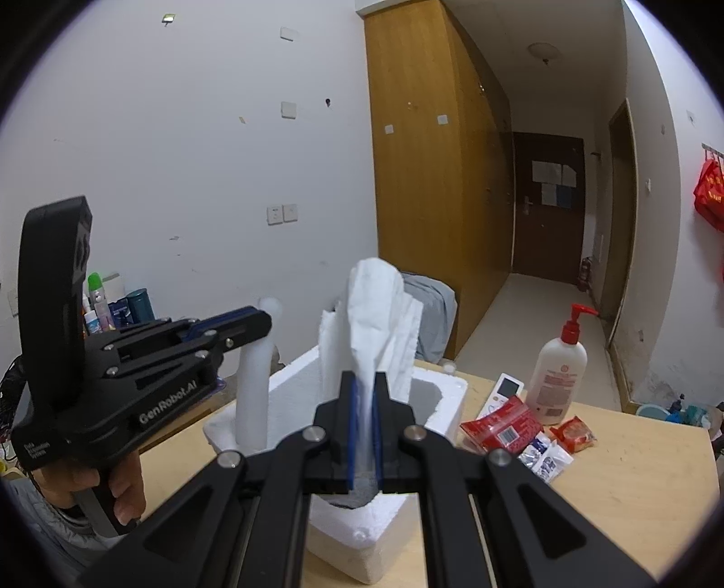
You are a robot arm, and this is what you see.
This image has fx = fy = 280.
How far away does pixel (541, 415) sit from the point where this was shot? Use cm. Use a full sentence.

The distance from the camera to pixel (541, 415) is 34cm.

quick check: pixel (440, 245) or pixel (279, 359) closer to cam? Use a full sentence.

Of pixel (440, 245) and pixel (279, 359), the camera is closer to pixel (279, 359).

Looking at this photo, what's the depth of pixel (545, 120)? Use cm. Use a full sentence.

Along the camera's viewing axis, pixel (545, 120) is 248cm out.

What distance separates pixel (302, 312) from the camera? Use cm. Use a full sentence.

The camera sees pixel (302, 312) at a depth of 143cm.

